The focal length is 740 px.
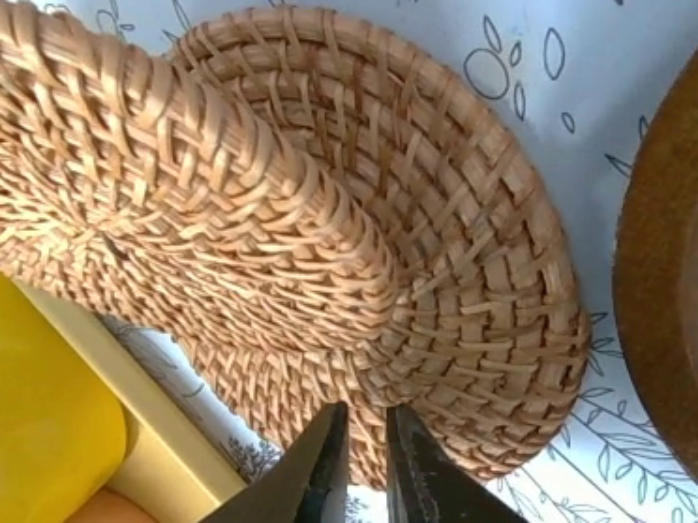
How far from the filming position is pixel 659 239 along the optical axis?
0.100 metres

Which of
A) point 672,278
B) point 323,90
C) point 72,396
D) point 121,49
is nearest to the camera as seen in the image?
point 121,49

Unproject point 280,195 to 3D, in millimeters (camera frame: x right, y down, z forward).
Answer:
(-8, -8, 93)

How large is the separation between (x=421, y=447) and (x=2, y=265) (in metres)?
0.087

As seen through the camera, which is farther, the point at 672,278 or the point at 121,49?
the point at 672,278

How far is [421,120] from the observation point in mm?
117

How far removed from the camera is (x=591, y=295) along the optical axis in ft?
0.397

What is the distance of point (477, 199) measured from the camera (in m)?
0.117

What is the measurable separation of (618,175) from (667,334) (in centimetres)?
2.5

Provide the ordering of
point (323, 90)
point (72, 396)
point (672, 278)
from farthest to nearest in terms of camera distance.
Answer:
1. point (72, 396)
2. point (323, 90)
3. point (672, 278)

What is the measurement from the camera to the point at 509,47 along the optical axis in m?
0.111

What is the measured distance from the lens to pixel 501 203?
11.6cm

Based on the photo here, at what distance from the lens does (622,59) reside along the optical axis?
0.103 m

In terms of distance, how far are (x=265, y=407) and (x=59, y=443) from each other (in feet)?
0.208

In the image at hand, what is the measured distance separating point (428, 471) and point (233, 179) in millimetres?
47

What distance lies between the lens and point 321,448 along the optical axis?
0.359 feet

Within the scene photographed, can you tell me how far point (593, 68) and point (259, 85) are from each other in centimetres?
5.7

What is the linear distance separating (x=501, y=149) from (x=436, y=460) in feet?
0.157

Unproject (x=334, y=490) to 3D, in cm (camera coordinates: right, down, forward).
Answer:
(-0.2, 3.2, 10.1)

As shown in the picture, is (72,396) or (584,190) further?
(72,396)

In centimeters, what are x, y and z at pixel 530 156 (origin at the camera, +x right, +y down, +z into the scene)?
(2.9, -1.6, 11.7)

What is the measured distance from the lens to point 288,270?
110 mm

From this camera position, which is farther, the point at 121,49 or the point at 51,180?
the point at 51,180
